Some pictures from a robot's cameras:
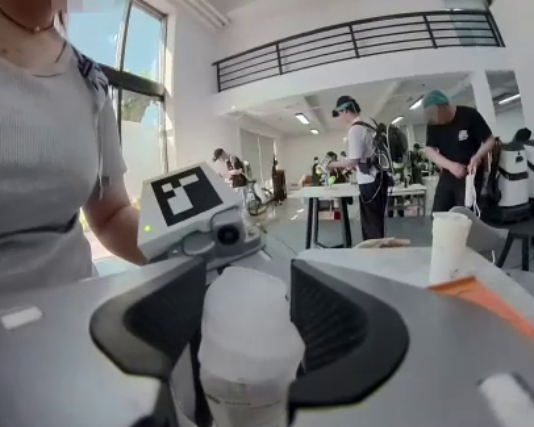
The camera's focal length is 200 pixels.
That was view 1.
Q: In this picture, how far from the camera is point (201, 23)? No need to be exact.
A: Approximately 3.0 metres.
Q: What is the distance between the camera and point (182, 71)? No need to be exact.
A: Somewhere near 2.8 metres.
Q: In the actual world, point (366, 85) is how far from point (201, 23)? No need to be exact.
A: Around 3.9 metres.
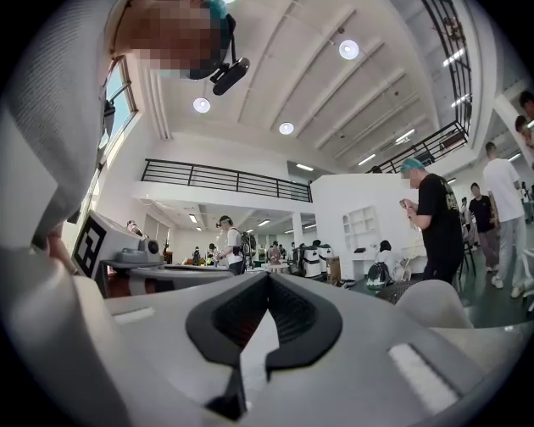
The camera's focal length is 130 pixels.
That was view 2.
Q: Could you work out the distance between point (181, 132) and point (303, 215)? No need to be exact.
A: About 5.5 metres, straight-line.
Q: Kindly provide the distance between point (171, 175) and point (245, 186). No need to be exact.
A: Around 2.4 metres.
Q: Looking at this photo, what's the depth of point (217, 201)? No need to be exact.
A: Somewhere near 3.5 metres.
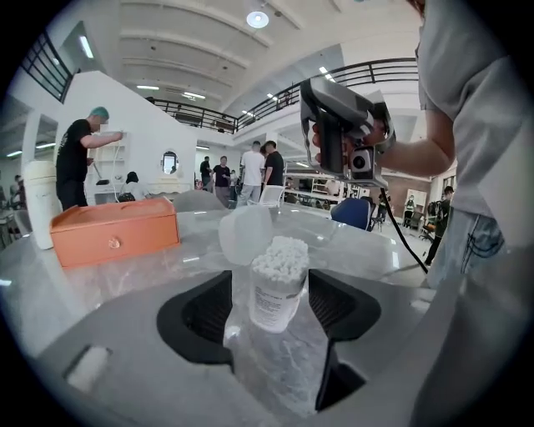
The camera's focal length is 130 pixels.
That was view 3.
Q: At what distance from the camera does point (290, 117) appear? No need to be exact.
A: About 2.6 metres from the camera.
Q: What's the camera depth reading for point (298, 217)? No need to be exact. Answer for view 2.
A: I'd estimate 4.5 metres.
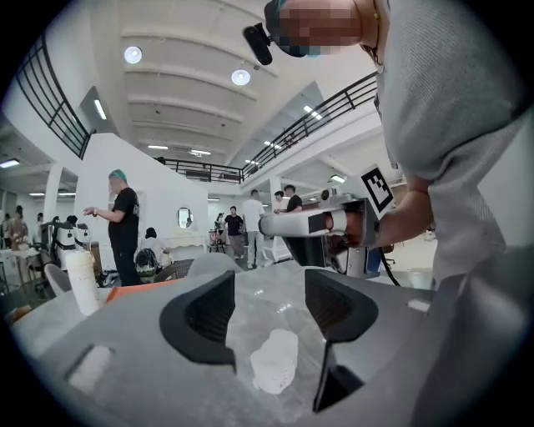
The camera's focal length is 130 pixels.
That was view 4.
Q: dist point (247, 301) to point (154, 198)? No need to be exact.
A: roughly 3.5 metres
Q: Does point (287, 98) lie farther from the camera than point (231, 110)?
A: No.
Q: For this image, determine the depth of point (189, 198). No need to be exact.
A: It's 3.0 metres away.
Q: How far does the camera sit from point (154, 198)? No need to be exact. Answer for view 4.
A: I'd estimate 2.4 metres.
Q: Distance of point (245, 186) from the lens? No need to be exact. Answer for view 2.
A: 4.2 metres from the camera.
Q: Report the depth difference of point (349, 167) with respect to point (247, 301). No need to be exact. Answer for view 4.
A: 3.3 metres farther.
